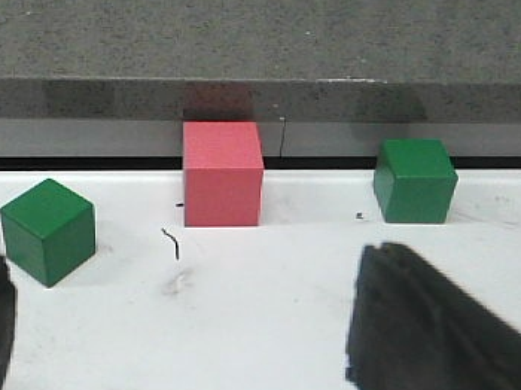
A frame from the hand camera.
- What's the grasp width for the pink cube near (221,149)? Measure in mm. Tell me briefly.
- The span of the pink cube near (221,149) from edge to edge is 59 mm.
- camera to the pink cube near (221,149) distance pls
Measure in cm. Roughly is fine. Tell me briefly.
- The pink cube near (221,149) lies at roughly 56 cm from the camera.
